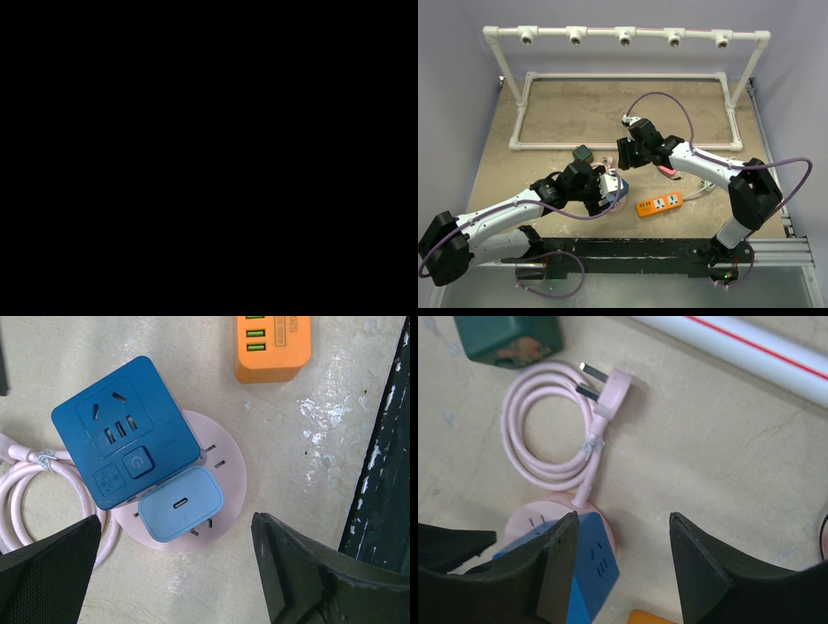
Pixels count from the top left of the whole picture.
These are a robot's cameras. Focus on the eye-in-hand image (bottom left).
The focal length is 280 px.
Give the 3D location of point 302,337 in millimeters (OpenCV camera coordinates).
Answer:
(65, -88, 185)

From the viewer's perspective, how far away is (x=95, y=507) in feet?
0.727

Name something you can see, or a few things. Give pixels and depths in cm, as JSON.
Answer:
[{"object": "round pink socket", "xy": [226, 463], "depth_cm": 19.4}, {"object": "pale-blue charger", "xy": [181, 503], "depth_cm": 13.8}, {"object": "blue cube socket", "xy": [124, 432], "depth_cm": 13.3}]

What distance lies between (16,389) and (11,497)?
0.092 metres

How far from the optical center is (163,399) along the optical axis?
0.132 m

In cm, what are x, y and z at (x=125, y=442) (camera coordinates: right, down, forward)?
(-3.9, -1.3, 13.2)

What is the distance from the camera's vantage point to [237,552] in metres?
0.218

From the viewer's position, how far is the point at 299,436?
8.49 inches

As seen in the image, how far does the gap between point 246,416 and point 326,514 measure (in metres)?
0.097

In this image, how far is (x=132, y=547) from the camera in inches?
8.75

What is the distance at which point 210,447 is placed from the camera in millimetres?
190

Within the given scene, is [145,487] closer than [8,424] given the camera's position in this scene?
Yes

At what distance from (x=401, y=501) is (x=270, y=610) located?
154 millimetres

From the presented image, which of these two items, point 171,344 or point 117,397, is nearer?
point 117,397

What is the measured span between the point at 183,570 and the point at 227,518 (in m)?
0.059

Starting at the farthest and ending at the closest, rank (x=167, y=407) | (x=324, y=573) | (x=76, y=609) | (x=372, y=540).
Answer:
(x=372, y=540), (x=167, y=407), (x=76, y=609), (x=324, y=573)

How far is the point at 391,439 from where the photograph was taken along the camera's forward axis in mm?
210

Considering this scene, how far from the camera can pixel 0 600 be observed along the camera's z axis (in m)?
0.064
